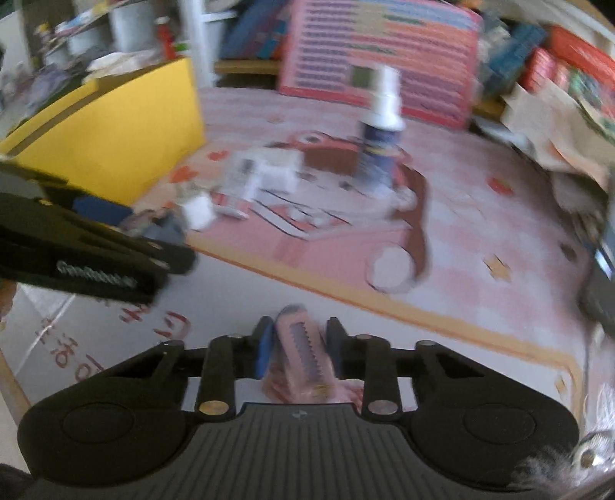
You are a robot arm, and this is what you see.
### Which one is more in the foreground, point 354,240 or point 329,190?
point 354,240

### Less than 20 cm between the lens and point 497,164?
No

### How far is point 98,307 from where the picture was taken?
Approximately 18.3 cm.

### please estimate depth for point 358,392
The depth is 14.0 cm.

